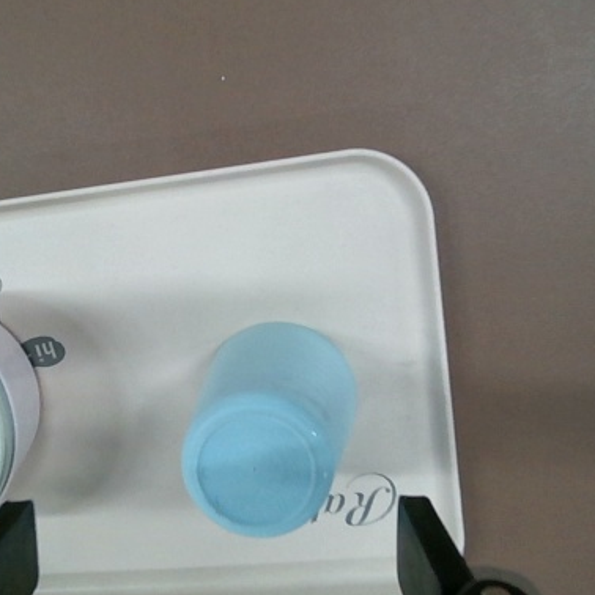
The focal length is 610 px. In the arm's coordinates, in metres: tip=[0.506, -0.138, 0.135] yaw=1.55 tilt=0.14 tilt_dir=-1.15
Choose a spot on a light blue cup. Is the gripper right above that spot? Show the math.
Light blue cup: at (269, 430)
Where the gripper would land: (248, 430)
Error right in the picture ≈ 0.007 m
Error up in the picture ≈ 0.000 m
Picture right, in the arm's axes = (cos(yaw), sin(yaw)) = (cos(1.55), sin(1.55)) = (0.021, 1.000)
Picture up, in the arm's axes = (-sin(yaw), cos(yaw)) = (-1.000, 0.021)
Move = error right · picture right + error up · picture up = 0.007 · (0.021, 1.000) + 0.000 · (-1.000, 0.021) = (0.000, 0.007) m
Target = tip + move = (0.506, -0.138) + (0.000, 0.007) = (0.506, -0.131) m
Distance to move = √(0.000² + 0.007²) = 0.007 m
Lined up (within 0.02 m)? 0.007 < 0.02, so yes
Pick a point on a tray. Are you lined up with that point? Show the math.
Tray: at (121, 280)
Where the gripper would land: (248, 430)
Error right in the picture ≈ -0.075 m
Error up in the picture ≈ 0.041 m
Picture right, in the arm's axes = (cos(yaw), sin(yaw)) = (cos(1.55), sin(1.55)) = (0.021, 1.000)
Picture up, in the arm's axes = (-sin(yaw), cos(yaw)) = (-1.000, 0.021)
Move = error right · picture right + error up · picture up = -0.075 · (0.021, 1.000) + 0.041 · (-1.000, 0.021) = (-0.043, -0.074) m
Target = tip + move = (0.506, -0.138) + (-0.043, -0.074) = (0.463, -0.212) m
Distance to move = √((-0.043)² + (-0.074)²) = 0.086 m
Lined up (within 0.02 m)? 0.086 ≥ 0.02, so no
